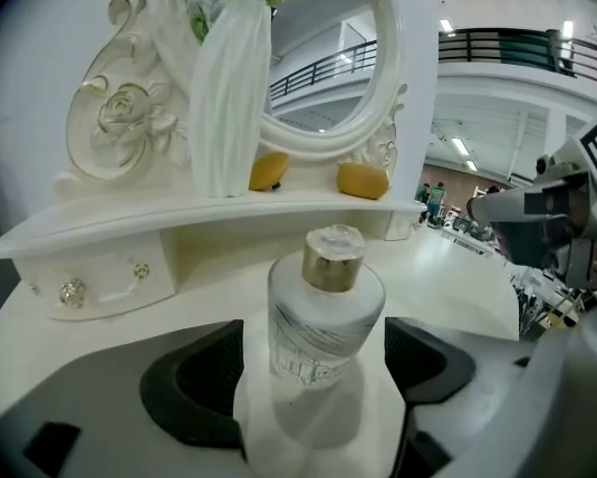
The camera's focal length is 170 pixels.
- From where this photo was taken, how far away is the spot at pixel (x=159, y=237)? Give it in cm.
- Around 12.0 centimetres.
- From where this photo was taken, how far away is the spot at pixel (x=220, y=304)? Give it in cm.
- Around 15.5 centimetres.
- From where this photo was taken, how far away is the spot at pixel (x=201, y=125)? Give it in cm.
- Around 11.9 centimetres.
